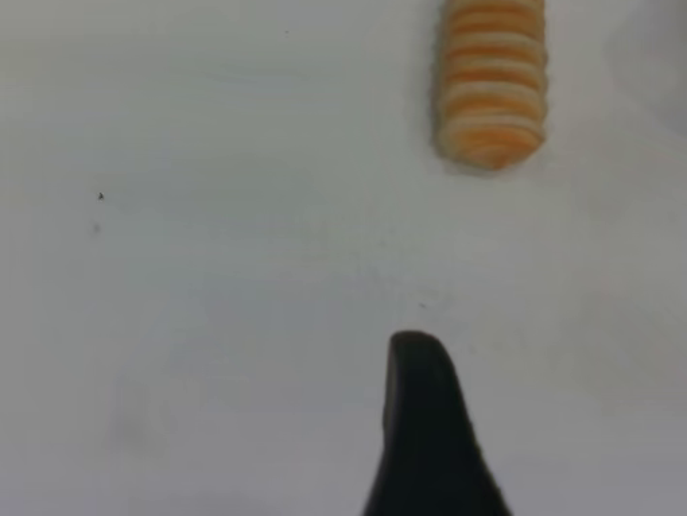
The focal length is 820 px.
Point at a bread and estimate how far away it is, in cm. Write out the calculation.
Position in the image: (493, 58)
Edge pixels: (435, 63), (546, 63)
Apparent size = 546 - 435 = 111 px
Actual size ≈ 6.5 cm
Distance from the camera = focal length · actual size / apparent size = 820 · 6.5 / 111 = 48.0 cm
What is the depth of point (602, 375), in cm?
45.5
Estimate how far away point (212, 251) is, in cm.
47.0
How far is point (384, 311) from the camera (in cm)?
46.2
